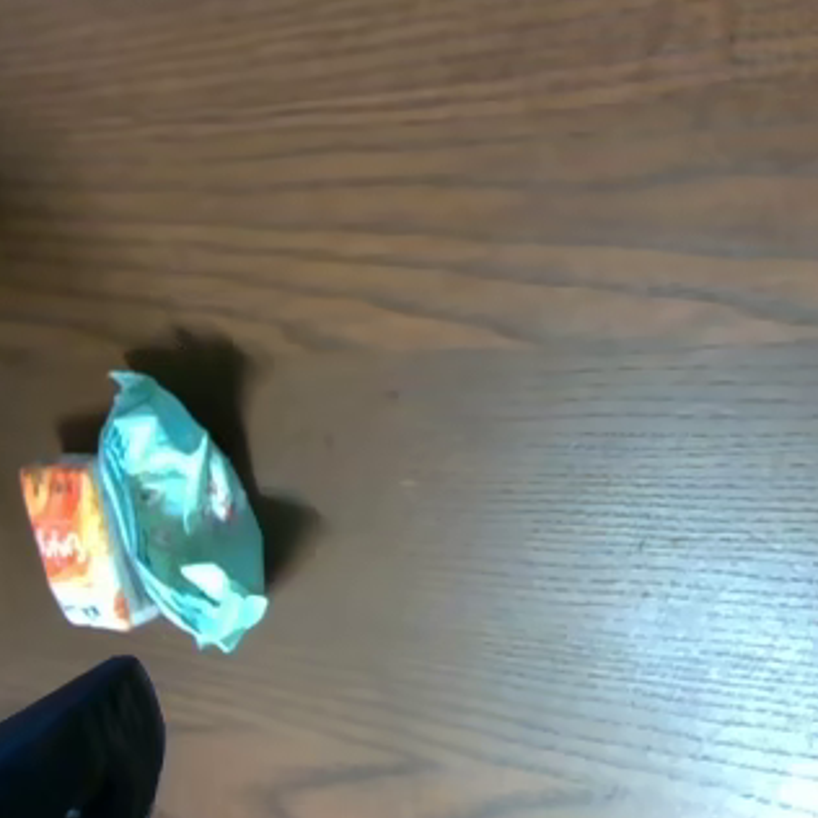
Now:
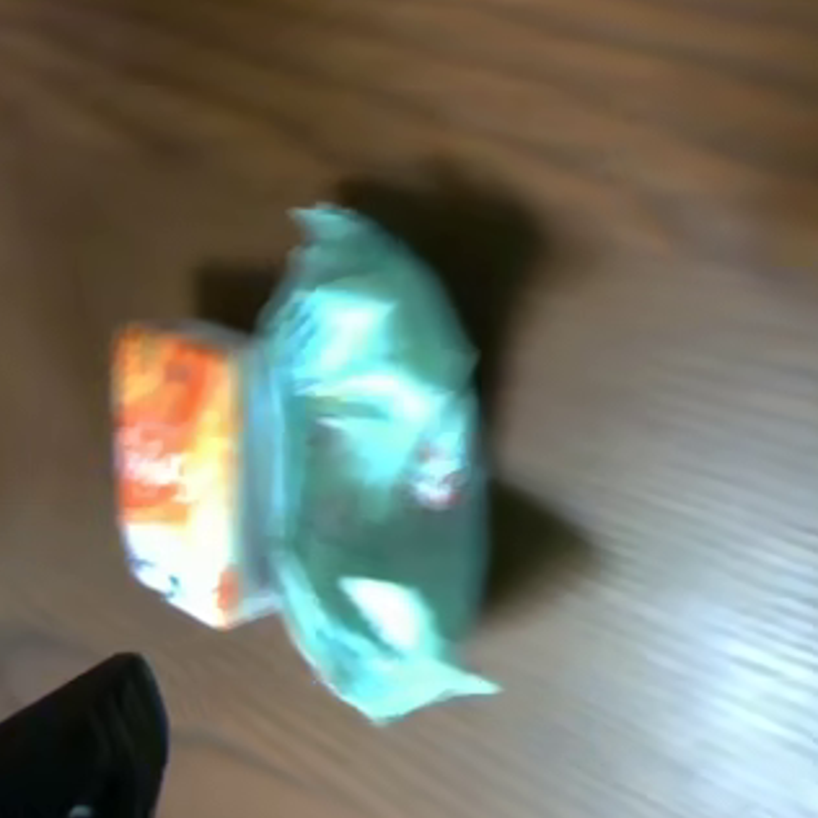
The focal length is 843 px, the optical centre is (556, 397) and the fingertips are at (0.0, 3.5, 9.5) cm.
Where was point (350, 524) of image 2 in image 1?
[174, 538]
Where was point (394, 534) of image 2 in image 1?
[203, 539]
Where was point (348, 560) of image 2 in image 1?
[176, 558]
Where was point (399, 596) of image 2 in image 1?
[209, 569]
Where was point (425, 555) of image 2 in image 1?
[223, 546]
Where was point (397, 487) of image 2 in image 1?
[196, 512]
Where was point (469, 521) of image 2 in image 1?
[243, 522]
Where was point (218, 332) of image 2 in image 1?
[76, 457]
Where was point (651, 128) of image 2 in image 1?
[278, 289]
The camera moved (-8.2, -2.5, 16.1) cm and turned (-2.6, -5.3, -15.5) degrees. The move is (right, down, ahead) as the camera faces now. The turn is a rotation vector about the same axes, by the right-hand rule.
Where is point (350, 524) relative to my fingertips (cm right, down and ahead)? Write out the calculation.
In image 1: (174, 538)
Lens distortion: small
Corrected for the turn = (174, 538) rotated by (2.6, 5.3, 15.5) degrees = (247, 403)
Parallax in y = 403 - 524 = -121 px
Pixels from centre = 403 - 397 = 6 px
Depth = (focal length · move down - pixels from centre · move ahead) / parallax = (843 · (-2.5) - 6 · 16.1) / (-121) = (-2107.5 - 96.6) / (-121) = -2204.1 / (-121) = 18.2 cm
Right of the camera = (x - centre x) · depth / focal length = (350 - 556) · 18.2 / 843 = -4.4 cm
Down from the camera = (y - centre y) · depth / focal length = (524 - 397) · 18.2 / 843 = 2.7 cm
From the fingertips = (right, down, depth) - fingertips = (-4.4, 2.7, 18.2) - (0.0, 3.5, 9.5) = (-4.4, -0.8, 8.7) cm
Is that point where the fingertips would close? no
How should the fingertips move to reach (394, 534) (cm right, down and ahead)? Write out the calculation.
In image 1: (203, 539)
Lens distortion: small
Corrected for the turn = (203, 539) rotated by (2.6, 5.3, 15.5) degrees = (273, 411)
Parallax in y = 411 - 534 = -123 px
Pixels from centre = 411 - 397 = 14 px
Depth = (focal length · move down - pixels from centre · move ahead) / parallax = (843 · (-2.5) - 14 · 16.1) / (-123) = (-2107.5 - 225.4) / (-123) = -2332.9 / (-123) = 19.0 cm
Right of the camera = (x - centre x) · depth / focal length = (394 - 556) · 19.0 / 843 = -3.7 cm
Down from the camera = (y - centre y) · depth / focal length = (534 - 397) · 19.0 / 843 = 3.1 cm
From the fingertips = (right, down, depth) - fingertips = (-3.7, 3.1, 19.0) - (0.0, 3.5, 9.5) = (-3.7, -0.4, 9.5) cm
Is that point where the fingertips would close? no
